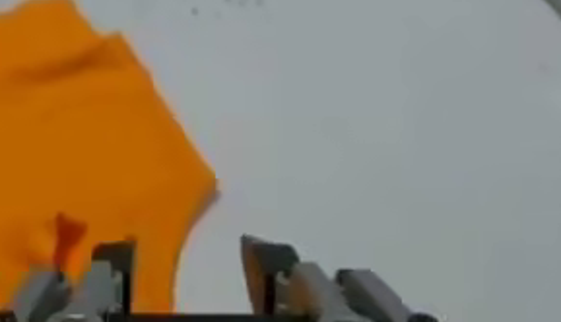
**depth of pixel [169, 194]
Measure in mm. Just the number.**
365

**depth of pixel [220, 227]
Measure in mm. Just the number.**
357

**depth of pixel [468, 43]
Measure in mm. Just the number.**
554

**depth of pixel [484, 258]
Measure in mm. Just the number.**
372

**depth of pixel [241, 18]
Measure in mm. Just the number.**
541

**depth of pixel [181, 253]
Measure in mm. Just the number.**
340

